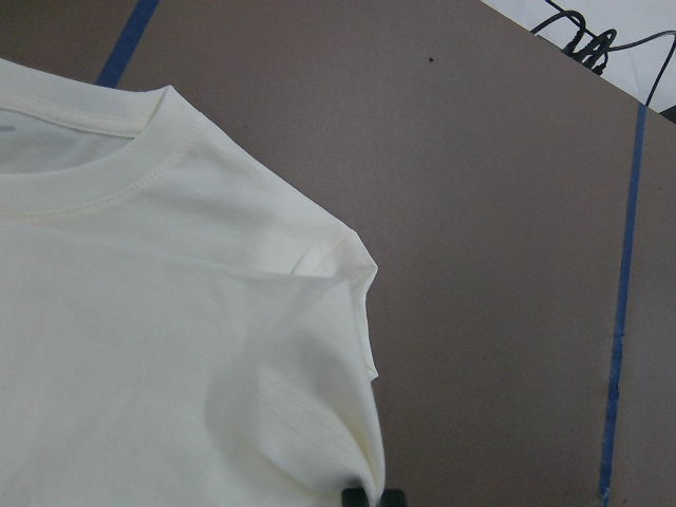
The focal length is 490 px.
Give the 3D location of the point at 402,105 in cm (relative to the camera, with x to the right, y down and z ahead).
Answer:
(4.5, -10.7, 34.6)

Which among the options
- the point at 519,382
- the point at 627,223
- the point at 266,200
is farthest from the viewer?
the point at 627,223

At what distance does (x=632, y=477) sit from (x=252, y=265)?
0.312 metres

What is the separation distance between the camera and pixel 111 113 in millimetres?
268

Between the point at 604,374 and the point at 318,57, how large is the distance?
0.307 m

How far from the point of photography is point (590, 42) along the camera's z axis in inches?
20.80

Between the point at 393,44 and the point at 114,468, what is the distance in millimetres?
315

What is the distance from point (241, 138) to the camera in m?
0.295

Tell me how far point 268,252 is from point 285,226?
0.76 inches

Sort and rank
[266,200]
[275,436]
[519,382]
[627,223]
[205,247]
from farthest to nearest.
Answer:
[627,223] → [519,382] → [266,200] → [205,247] → [275,436]

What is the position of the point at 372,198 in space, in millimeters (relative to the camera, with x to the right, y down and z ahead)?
(22, -38, 320)

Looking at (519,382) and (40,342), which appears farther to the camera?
(519,382)

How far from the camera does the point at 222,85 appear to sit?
297 mm

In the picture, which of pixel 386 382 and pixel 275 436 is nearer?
pixel 275 436

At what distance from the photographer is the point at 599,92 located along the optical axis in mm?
431

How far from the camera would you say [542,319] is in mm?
353

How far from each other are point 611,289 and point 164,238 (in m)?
0.333

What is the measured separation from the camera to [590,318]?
0.371m

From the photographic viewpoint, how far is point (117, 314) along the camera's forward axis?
0.792 ft

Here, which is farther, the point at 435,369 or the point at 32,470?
the point at 435,369

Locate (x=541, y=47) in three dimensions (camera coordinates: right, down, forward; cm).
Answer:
(17.1, -17.7, 41.5)

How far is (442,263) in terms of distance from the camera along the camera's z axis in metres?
0.330

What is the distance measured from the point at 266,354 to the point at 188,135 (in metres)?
0.132
